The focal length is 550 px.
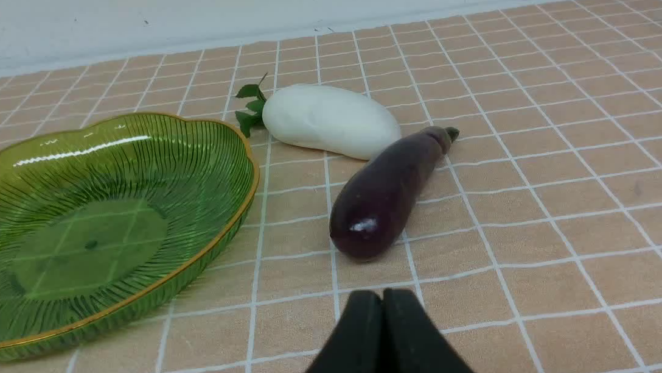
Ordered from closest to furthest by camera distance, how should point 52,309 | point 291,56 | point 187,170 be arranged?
point 52,309, point 187,170, point 291,56

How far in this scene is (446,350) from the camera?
8.8 centimetres

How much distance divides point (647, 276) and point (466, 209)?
10.4 centimetres

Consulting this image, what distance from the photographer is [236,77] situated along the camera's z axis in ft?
1.822

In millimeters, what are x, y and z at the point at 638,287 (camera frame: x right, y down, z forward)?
(151, 50, 264)

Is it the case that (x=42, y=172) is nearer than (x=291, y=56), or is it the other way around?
(x=42, y=172)

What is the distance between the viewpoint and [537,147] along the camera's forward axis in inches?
14.82

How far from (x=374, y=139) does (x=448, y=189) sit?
0.064 metres

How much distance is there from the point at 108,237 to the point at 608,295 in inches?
11.44

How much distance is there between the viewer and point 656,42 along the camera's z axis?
1.597ft

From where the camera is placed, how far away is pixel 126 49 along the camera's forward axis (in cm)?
65.5

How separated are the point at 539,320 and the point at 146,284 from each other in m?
0.209

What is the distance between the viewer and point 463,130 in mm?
409

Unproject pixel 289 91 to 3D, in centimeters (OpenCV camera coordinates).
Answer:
(-3.1, -7.1, 41.5)

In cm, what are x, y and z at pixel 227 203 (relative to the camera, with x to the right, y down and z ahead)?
(-6.5, 1.1, 35.2)

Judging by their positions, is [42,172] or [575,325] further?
[42,172]

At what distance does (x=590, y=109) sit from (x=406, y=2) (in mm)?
299

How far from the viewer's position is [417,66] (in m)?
0.518

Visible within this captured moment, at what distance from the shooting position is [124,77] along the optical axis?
586 mm

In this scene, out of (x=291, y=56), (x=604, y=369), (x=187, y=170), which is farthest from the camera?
(x=291, y=56)

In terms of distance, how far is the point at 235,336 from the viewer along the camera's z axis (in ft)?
0.917

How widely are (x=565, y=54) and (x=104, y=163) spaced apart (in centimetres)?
40.0

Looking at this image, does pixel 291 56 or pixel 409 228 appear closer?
pixel 409 228
